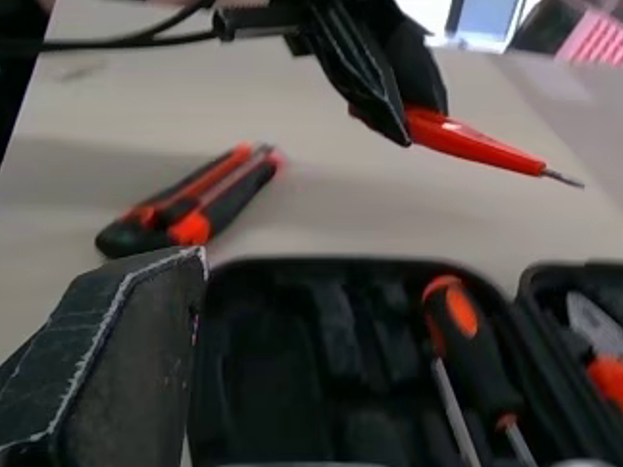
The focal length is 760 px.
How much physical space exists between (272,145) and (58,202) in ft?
0.463

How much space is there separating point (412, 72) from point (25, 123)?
246 millimetres

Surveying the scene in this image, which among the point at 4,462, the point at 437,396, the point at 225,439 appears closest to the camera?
the point at 4,462

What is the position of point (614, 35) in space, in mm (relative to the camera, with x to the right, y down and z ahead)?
(425, -279, 1023)

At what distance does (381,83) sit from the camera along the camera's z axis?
1.024 ft

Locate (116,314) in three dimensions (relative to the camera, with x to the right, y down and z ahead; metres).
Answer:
(-0.018, 0.007, 0.073)

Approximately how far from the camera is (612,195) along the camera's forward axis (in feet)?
1.682

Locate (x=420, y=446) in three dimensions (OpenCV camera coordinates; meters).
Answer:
(0.040, 0.076, 0.267)

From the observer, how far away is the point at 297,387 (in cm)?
29.7

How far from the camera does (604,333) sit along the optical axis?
333 mm

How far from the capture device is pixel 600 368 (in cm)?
30.6

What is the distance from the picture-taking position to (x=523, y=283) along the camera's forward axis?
34.9 cm

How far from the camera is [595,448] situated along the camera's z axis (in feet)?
0.881

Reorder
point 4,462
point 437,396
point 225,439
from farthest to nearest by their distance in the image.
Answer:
point 437,396 → point 225,439 → point 4,462

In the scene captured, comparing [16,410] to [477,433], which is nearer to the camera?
[16,410]

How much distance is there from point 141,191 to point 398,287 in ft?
0.512

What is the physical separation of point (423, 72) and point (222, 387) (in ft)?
0.514

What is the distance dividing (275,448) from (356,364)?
1.93 inches

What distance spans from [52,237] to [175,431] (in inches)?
11.89

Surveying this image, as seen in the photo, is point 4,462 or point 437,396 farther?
point 437,396

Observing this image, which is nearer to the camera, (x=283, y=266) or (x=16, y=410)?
(x=16, y=410)

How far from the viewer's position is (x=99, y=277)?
0.080m

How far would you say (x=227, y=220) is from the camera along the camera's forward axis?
1.280 ft
